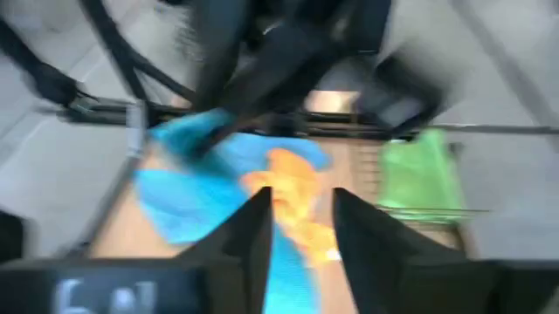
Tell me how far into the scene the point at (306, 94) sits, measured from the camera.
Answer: Approximately 5.8 inches.
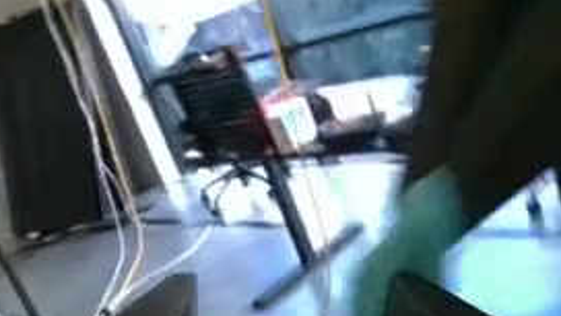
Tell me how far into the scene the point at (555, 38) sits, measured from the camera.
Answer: Approximately 4.5 inches.
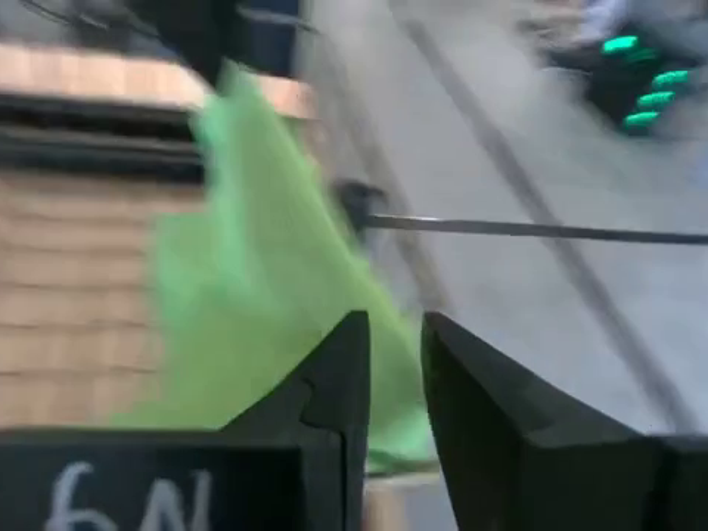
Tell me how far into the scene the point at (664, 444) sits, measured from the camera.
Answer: Approximately 1.5 inches.
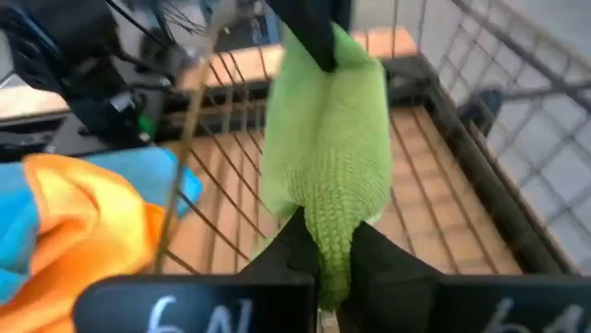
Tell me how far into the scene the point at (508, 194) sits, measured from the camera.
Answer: Approximately 9.1 inches.
